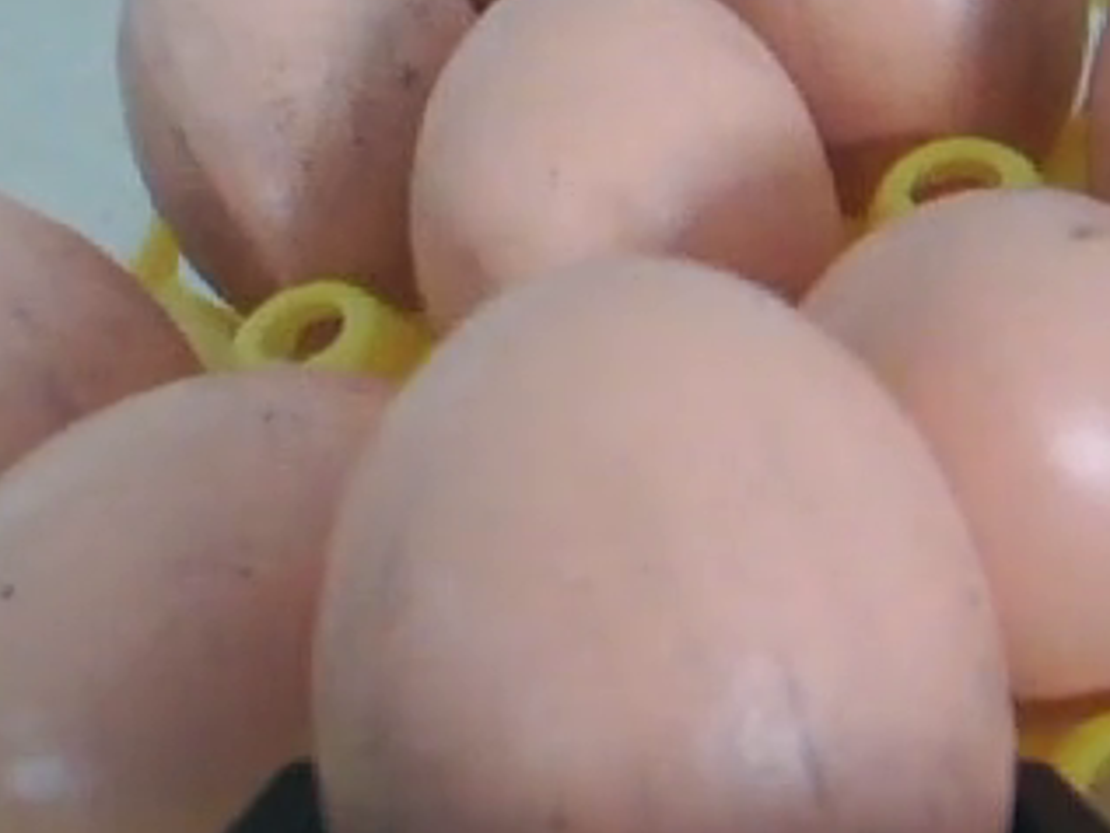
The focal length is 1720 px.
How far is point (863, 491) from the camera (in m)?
0.10
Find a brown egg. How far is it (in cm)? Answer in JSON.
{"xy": [663, 698], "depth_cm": 9.0}
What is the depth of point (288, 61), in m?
0.18
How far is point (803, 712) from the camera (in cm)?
9.2
